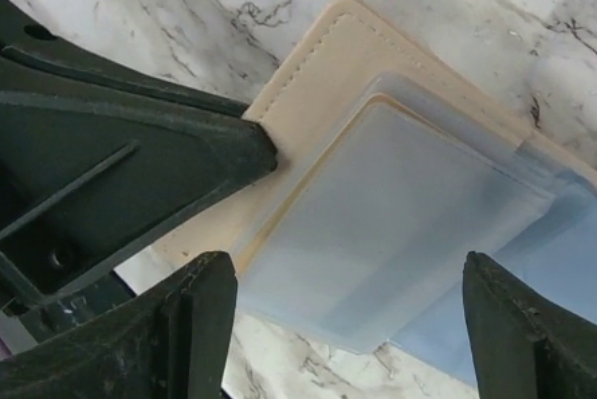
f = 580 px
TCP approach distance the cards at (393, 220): 1.2 cm.
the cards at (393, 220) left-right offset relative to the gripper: Right 1.2 cm.
